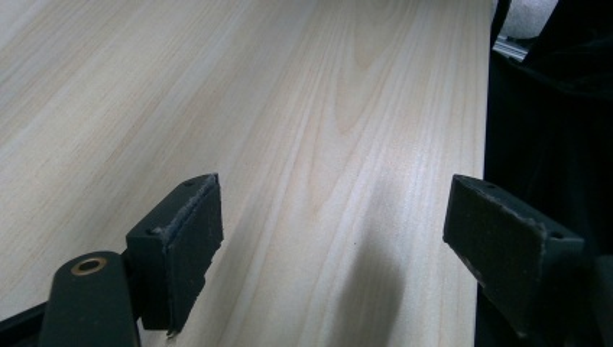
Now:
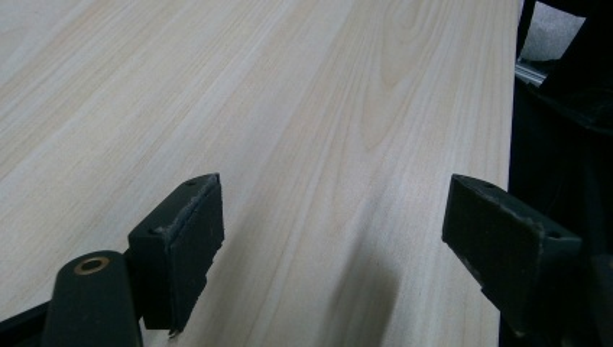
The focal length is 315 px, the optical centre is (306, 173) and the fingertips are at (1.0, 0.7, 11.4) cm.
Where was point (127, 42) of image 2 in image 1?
[92, 36]
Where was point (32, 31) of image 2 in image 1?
out of view
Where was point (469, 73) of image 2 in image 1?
[443, 49]
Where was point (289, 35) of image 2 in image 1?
[260, 20]
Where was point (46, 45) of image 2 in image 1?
[7, 42]
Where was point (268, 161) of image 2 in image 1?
[242, 148]
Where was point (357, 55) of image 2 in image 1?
[330, 37]
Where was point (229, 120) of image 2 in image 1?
[201, 109]
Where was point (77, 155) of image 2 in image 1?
[46, 152]
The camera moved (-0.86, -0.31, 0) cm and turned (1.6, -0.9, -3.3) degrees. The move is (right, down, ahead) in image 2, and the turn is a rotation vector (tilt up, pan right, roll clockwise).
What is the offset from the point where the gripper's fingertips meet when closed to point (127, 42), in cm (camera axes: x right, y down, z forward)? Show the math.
Match in image 1: (92, 36)
Lens distortion: small
Corrected for the turn = (92, 36) rotated by (-1.6, 0.9, 3.3) degrees = (109, 36)
Shift in x = 109 - 127 = -18 px
Pixels from centre = 109 - 306 = -197 px
Depth = (focal length * move right - pixels from centre * move ahead) / shift = (315 * (-0.86) - (-197) * 0) / (-18) = (-270.9 - 0) / (-18) = -270.9 / (-18) = 15.0 cm
Right of the camera = (x - centre x) * depth / focal length = (127 - 306) * 15.0 / 315 = -8.5 cm
Down from the camera = (y - centre y) * depth / focal length = (42 - 173) * 15.0 / 315 = -6.2 cm
Offset = (right, down, depth) - fingertips = (-8.5, -6.2, 15.0) - (1.0, 0.7, 11.4) = (-9.5, -6.9, 3.6) cm
If I closed now, would that point be between the fingertips? no
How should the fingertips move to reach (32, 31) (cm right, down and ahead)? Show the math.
Match in image 1: out of view, so can't triangulate
Estimated depth ≈ 14.6 cm
Right of the camera ≈ -12.8 cm
Down from the camera ≈ -6.7 cm
Offset = (right, down, depth) - fingertips = (-12.8, -6.7, 14.6) - (1.0, 0.7, 11.4) = (-13.8, -7.4, 3.2) cm
If I closed now, would that point be between the fingertips? no
